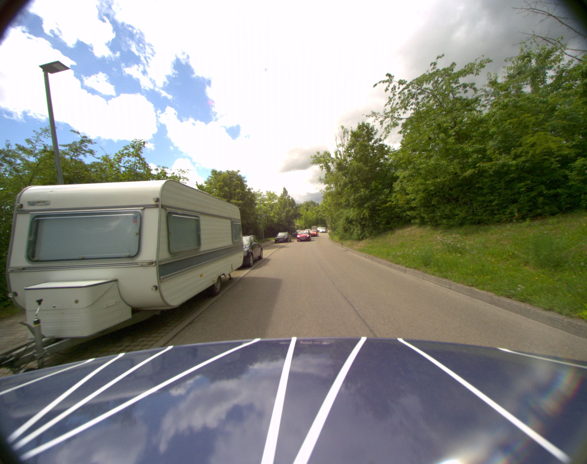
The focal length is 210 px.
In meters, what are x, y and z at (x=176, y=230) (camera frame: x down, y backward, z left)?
(-0.06, -3.54, 2.02)

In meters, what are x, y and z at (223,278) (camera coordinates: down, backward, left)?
(1.17, -5.42, 1.87)

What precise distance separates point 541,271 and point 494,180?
4294 mm

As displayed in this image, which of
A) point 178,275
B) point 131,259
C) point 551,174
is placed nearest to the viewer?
point 131,259

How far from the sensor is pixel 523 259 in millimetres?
4665

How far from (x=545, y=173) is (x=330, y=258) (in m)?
8.94

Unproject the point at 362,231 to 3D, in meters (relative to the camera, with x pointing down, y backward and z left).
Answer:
(-0.25, -16.23, -5.32)

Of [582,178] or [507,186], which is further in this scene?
[507,186]

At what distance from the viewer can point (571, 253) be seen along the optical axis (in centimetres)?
437

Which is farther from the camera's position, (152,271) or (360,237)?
(360,237)

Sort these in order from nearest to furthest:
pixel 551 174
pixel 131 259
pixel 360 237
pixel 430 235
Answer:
pixel 131 259 < pixel 551 174 < pixel 430 235 < pixel 360 237

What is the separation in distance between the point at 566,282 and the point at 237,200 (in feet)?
64.2

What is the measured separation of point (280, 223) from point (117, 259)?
136 feet

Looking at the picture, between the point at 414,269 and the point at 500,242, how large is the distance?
2261 mm

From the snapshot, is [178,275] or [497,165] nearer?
[178,275]

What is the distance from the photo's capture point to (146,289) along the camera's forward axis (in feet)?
9.23

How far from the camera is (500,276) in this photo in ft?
15.4

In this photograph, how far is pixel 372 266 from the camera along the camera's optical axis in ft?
30.2

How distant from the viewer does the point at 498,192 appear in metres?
6.87

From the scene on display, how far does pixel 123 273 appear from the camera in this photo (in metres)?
2.79

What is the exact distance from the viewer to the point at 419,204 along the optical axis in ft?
32.8

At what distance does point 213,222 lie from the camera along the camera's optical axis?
4.86 meters

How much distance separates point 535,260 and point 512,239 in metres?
2.41
